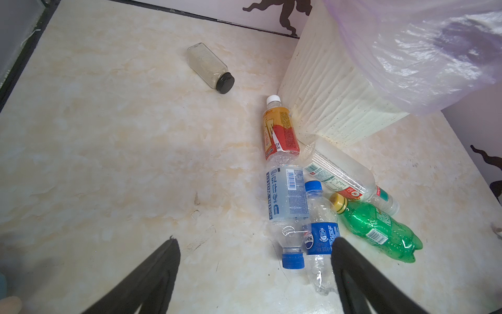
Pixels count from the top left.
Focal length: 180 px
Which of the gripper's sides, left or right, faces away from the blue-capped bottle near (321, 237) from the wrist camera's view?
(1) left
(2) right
1
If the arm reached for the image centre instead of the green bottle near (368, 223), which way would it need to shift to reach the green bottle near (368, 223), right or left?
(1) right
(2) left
1
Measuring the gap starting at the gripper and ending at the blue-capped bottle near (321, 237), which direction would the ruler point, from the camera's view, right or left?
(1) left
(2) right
2
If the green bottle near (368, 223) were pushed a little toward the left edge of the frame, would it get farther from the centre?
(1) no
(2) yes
1
